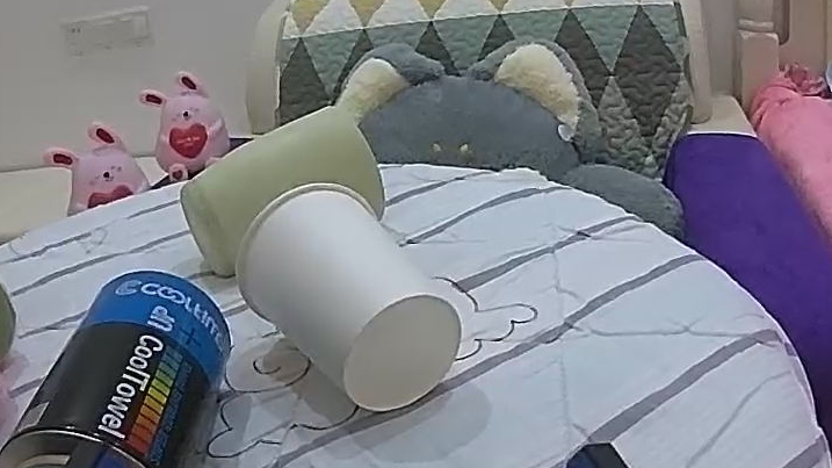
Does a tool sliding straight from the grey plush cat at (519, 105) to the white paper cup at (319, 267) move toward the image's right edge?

no

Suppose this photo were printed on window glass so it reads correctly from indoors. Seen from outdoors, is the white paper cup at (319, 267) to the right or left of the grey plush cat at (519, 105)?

right

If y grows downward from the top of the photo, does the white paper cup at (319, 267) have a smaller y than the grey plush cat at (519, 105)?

no

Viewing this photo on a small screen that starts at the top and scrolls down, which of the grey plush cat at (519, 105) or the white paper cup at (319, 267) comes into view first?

the grey plush cat

